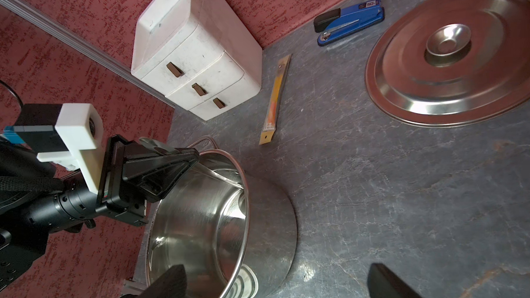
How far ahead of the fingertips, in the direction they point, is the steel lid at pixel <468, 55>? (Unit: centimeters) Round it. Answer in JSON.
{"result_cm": 30}
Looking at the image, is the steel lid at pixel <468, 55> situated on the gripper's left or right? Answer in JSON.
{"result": "right"}
